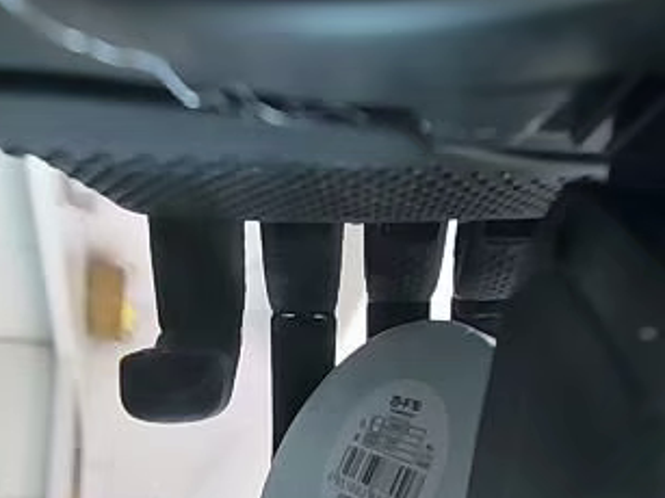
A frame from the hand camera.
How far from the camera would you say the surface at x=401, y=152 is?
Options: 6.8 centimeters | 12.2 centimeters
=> 6.8 centimeters
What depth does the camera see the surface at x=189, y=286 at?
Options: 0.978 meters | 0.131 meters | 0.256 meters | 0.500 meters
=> 0.131 meters
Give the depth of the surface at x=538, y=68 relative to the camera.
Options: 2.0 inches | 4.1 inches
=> 2.0 inches
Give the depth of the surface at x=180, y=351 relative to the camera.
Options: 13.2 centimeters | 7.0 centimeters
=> 13.2 centimeters
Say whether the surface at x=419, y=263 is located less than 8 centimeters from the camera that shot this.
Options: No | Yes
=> No
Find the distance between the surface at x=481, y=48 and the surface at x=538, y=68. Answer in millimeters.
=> 5 millimeters
